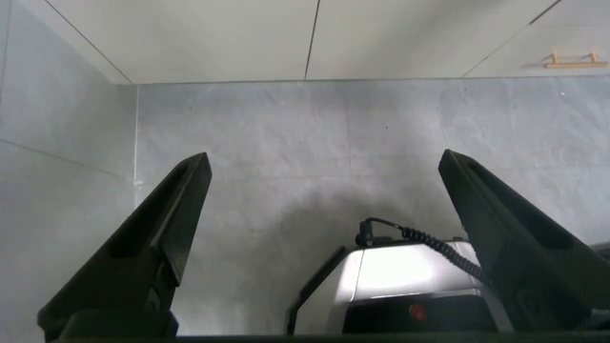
How far is the point at x=359, y=172 from where the picture was taken in millimeters?
821 millimetres
Depth estimate for the point at x=518, y=62, please. Use millimeters.
737 millimetres
does the camera sit more than 500 millimetres from the point at x=345, y=215
Yes
Which is the far one, the point at x=430, y=18 or the point at x=604, y=243?
The point at x=604, y=243
Find the real distance, not the image one, between the point at x=430, y=18 and the point at x=518, y=62. Use millimeters.
337 millimetres
What's the length of the vector from the point at x=359, y=172 to the point at x=458, y=129 in millimeters?
324 millimetres
depth from camera for the point at x=458, y=129
Use millimeters.
881 millimetres
